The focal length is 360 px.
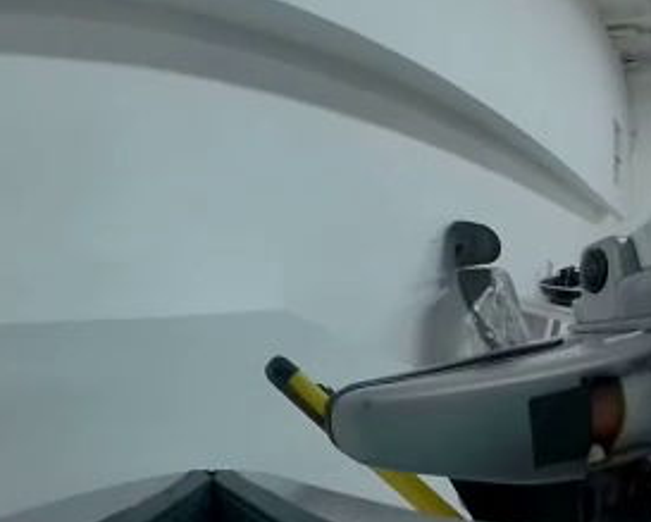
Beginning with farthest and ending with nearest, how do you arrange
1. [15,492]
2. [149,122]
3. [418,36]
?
[418,36] > [149,122] > [15,492]

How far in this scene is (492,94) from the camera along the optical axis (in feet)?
4.243

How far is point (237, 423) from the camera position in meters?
0.400

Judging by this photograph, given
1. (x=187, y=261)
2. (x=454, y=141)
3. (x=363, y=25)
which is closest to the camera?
(x=187, y=261)

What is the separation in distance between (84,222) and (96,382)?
1.250 ft

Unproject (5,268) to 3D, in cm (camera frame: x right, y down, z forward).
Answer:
(-62.2, 0.0, 52.6)

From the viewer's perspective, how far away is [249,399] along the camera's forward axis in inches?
18.28

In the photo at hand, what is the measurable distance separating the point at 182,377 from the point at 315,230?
62.1cm

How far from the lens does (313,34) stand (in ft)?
2.796

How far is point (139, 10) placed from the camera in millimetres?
647

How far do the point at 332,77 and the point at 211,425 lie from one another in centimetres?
96.1

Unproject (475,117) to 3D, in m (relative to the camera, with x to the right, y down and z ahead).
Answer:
(0.596, -0.548, 1.405)

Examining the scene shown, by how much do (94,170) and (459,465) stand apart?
0.776 metres

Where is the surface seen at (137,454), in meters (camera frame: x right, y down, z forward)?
(-0.181, 0.199, 0.296)

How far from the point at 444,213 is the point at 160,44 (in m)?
1.108

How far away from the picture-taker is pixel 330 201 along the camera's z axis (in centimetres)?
104.1

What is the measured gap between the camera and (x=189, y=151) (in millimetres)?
762

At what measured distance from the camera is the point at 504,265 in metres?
1.789

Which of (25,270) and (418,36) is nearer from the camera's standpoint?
(25,270)

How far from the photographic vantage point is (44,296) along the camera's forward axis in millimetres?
582

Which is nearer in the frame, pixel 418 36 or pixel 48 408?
pixel 48 408

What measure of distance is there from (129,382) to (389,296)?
0.962m

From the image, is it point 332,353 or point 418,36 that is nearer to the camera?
point 332,353
